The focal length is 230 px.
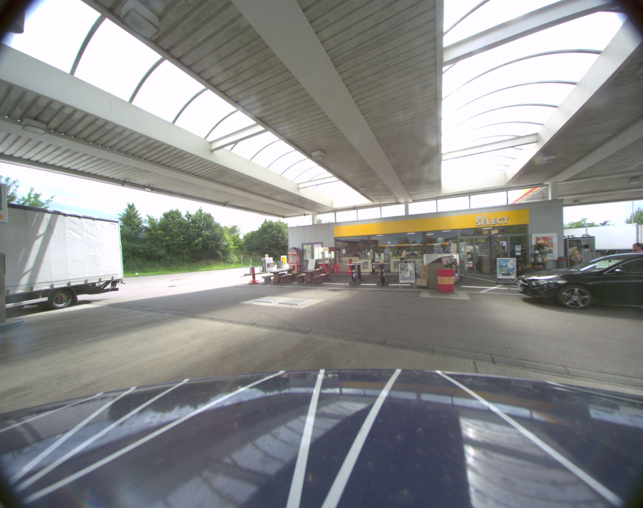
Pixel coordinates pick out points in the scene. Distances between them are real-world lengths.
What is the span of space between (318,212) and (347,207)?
2.58 meters

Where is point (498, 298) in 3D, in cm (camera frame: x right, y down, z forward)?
(628, 150, 807)

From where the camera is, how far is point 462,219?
1340 cm

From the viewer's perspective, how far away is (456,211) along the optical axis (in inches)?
530

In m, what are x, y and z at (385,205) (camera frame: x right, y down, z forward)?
(4.46, -3.59, 15.94)

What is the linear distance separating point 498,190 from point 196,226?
33056 millimetres

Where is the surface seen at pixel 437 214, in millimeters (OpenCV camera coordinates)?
(7142, -2618, 14082)

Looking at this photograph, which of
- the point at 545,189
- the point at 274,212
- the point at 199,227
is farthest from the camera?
the point at 199,227

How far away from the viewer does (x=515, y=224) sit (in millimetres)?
12276

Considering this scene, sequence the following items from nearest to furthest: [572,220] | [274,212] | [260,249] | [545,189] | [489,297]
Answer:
[489,297]
[545,189]
[274,212]
[260,249]
[572,220]

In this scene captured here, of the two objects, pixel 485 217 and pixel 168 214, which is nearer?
pixel 485 217

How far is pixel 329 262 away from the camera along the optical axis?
1664 centimetres

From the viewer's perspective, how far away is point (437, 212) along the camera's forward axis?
1441cm

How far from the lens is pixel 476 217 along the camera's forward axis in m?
13.1

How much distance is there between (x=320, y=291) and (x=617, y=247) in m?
38.1

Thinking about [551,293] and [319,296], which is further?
[319,296]

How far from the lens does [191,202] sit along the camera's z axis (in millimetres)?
12890

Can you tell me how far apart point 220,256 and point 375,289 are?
30.8 m

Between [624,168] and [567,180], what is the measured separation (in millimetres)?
1653

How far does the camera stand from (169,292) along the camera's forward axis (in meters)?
13.3

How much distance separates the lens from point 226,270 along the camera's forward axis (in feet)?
96.3

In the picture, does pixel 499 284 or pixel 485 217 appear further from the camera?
pixel 485 217

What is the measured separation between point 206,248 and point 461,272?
31.9 meters
